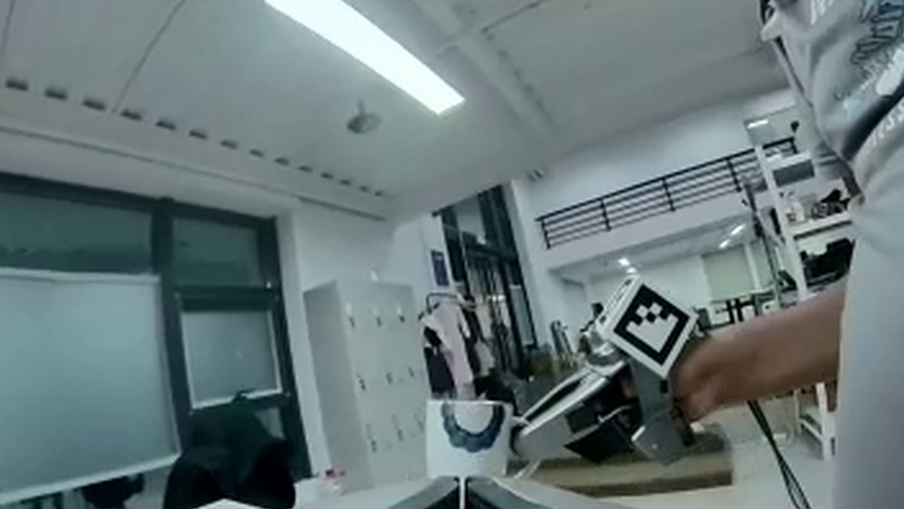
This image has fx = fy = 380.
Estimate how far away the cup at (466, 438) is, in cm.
33.5
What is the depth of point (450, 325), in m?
4.118
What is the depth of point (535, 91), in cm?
265.0
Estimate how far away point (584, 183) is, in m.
4.404
